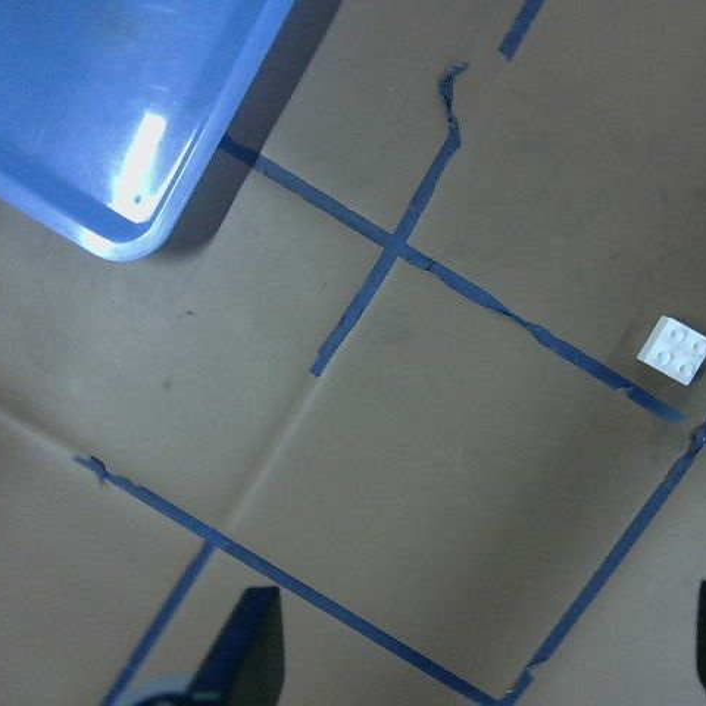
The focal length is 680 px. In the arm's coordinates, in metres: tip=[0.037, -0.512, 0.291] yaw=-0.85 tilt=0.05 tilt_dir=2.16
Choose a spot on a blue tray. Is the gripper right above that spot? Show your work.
Blue tray: pixel (100, 103)
Going straight down, the gripper lands at: (475, 401)
Offset right in the image ≈ -0.238 m
Offset up in the image ≈ 0.197 m
Image right, in the arm's axes = (cos(yaw), sin(yaw)) = (cos(-0.85), sin(-0.85)) = (0.660, -0.751)
Image up, in the arm's axes = (-sin(yaw), cos(yaw)) = (0.751, 0.660)
Move = offset right × image right + offset up × image up = -0.238 × (0.660, -0.751) + 0.197 × (0.751, 0.660) = (-0.009, 0.309) m
Target = tip + move = (0.037, -0.512) + (-0.009, 0.309) = (0.028, -0.203) m
Distance to move = √((-0.009)² + 0.309²) = 0.309 m
Lined up (within 0.02 m)? 0.309 ≥ 0.02, so no
